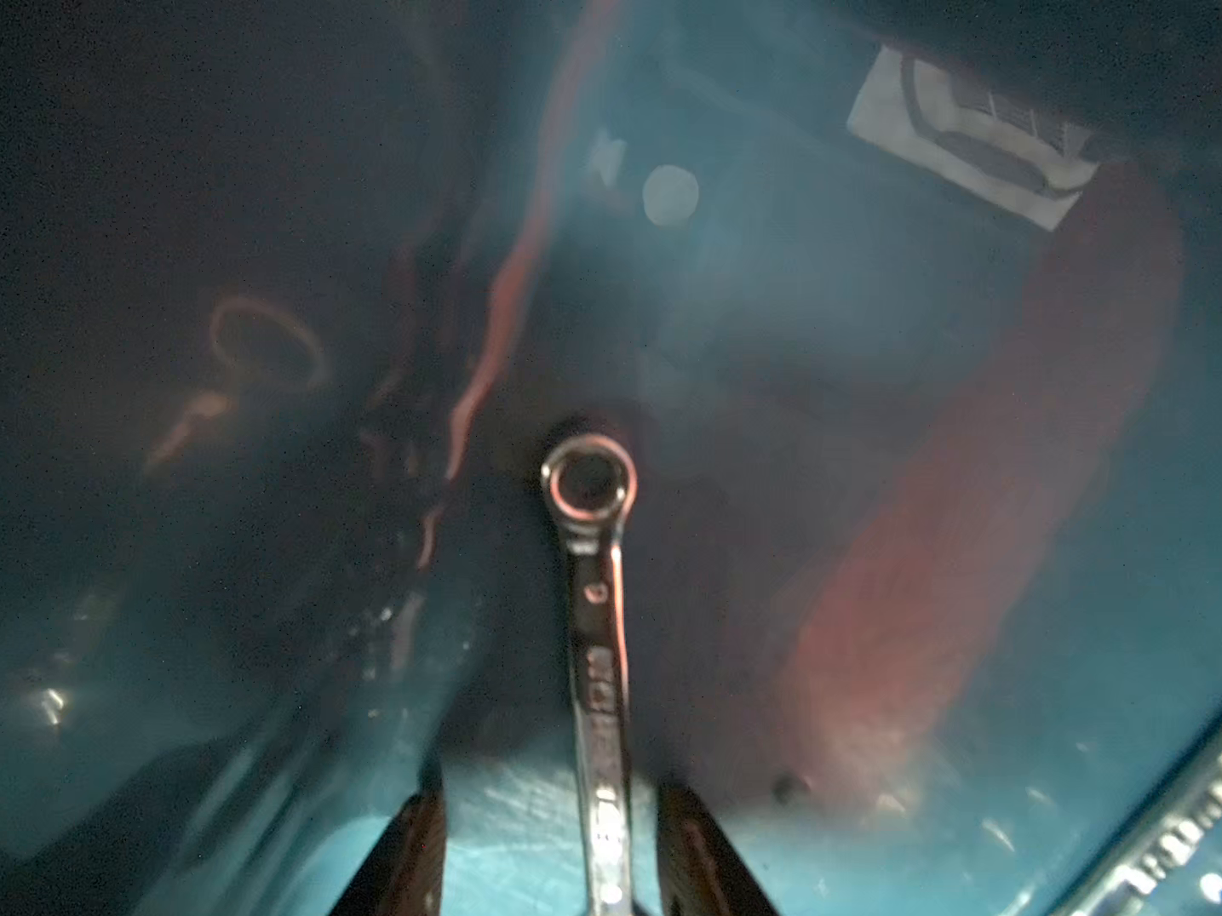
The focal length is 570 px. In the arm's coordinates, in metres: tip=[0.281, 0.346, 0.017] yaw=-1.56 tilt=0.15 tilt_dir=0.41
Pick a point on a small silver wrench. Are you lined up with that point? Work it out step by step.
Small silver wrench: at (596, 707)
Where the gripper would land: (547, 824)
Offset right in the picture ~ 0.008 m
Offset up in the picture ~ 0.024 m
Picture right, in the arm's axes = (cos(yaw), sin(yaw)) = (cos(-1.56), sin(-1.56)) = (0.011, -1.000)
Picture up, in the arm's axes = (-sin(yaw), cos(yaw)) = (1.000, 0.011)
Move = offset right * picture right + offset up * picture up = 0.008 * (0.011, -1.000) + 0.024 * (1.000, 0.011) = (0.024, -0.008) m
New position = tip + move = (0.281, 0.346) + (0.024, -0.008) = (0.305, 0.338) m
Length of the move = sqrt(0.024**2 + (-0.008)**2) = 0.025 m
Lined up (within 0.02 m)? 0.025 >= 0.02, so no
